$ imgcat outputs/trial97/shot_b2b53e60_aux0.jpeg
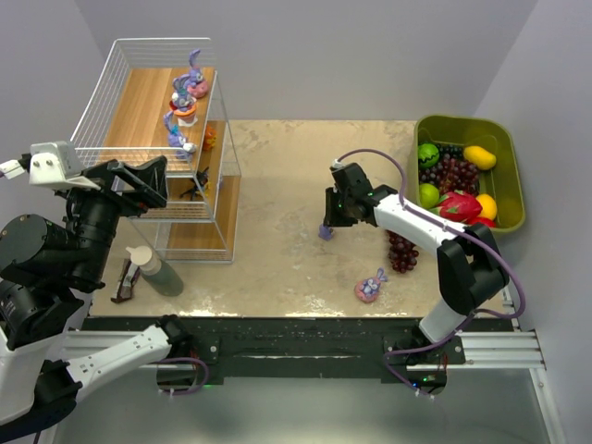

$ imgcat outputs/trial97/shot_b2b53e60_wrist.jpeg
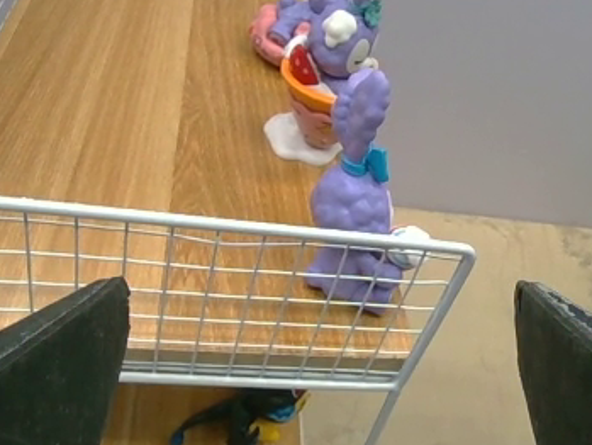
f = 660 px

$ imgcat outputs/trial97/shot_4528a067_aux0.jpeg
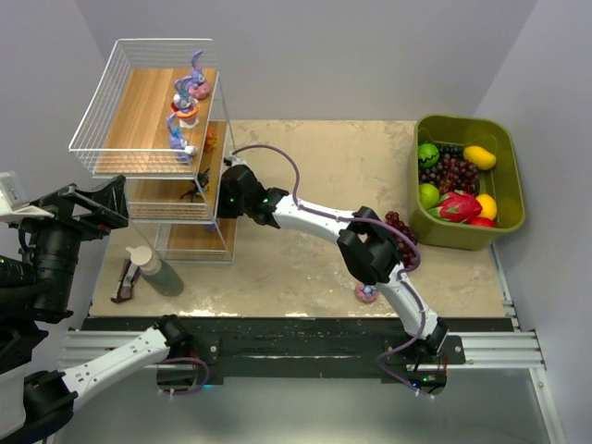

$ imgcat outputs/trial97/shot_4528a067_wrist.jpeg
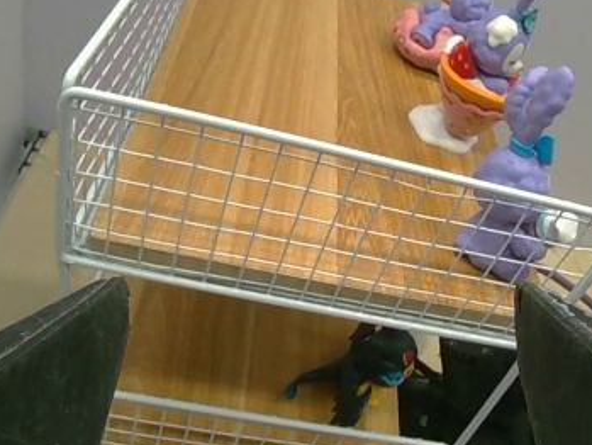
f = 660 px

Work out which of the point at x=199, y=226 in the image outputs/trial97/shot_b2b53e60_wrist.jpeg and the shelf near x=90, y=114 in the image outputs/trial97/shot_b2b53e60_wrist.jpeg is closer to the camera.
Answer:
the point at x=199, y=226 in the image outputs/trial97/shot_b2b53e60_wrist.jpeg
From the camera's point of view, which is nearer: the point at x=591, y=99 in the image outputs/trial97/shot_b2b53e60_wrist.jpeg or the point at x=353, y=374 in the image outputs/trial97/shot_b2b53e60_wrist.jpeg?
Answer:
the point at x=353, y=374 in the image outputs/trial97/shot_b2b53e60_wrist.jpeg
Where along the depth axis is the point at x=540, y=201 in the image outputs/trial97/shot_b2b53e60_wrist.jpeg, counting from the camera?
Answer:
96.8 cm
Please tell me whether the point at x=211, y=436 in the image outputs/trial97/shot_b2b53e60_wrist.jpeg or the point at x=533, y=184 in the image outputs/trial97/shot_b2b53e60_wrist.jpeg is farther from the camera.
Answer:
the point at x=533, y=184 in the image outputs/trial97/shot_b2b53e60_wrist.jpeg
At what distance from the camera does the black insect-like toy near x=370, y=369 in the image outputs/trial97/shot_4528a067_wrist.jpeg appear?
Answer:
39.4 cm
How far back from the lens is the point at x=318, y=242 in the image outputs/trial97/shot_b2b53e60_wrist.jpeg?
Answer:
19.8 cm
